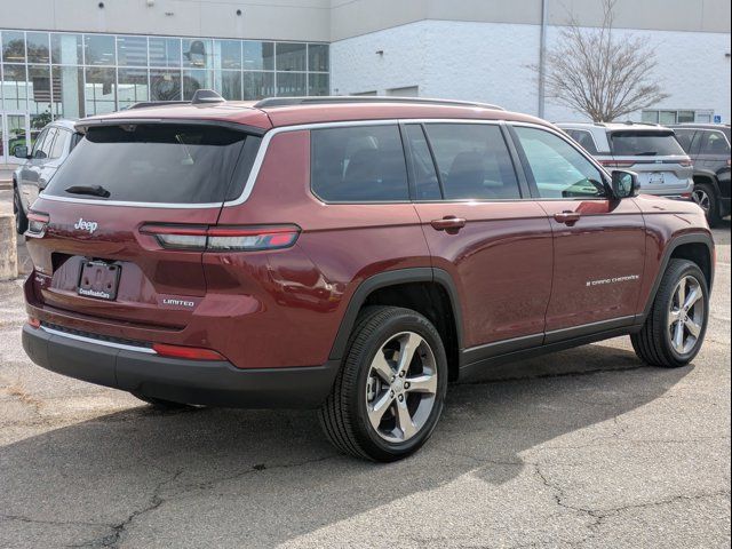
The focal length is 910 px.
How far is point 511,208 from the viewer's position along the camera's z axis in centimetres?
512

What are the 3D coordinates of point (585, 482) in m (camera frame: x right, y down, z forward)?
(1.03, 0.98, 4.28)

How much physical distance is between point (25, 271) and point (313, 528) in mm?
7891

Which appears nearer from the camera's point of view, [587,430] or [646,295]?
[587,430]

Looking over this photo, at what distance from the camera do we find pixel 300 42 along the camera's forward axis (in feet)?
123

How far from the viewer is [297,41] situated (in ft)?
123

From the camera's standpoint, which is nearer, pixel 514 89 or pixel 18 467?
pixel 18 467

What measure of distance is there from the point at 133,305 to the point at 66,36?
3347cm

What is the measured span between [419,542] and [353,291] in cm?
119

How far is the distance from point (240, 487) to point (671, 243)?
11.7ft

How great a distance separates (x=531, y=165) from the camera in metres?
5.44

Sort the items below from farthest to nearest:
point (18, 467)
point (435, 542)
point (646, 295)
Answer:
point (646, 295)
point (18, 467)
point (435, 542)

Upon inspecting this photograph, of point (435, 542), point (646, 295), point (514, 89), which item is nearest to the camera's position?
point (435, 542)

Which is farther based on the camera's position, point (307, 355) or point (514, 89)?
point (514, 89)

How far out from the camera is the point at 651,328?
6293 millimetres

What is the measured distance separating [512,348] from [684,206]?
2127mm

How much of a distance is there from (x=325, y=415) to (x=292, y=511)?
23.4 inches

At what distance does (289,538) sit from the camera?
3.64 meters

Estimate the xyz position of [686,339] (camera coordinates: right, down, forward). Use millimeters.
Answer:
(2316, 467, 6574)

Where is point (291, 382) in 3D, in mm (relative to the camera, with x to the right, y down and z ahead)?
(-336, 485, 4090)

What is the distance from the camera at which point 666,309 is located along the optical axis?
6.27 meters

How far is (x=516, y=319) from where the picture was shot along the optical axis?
516 centimetres

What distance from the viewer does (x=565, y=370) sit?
6.46 metres
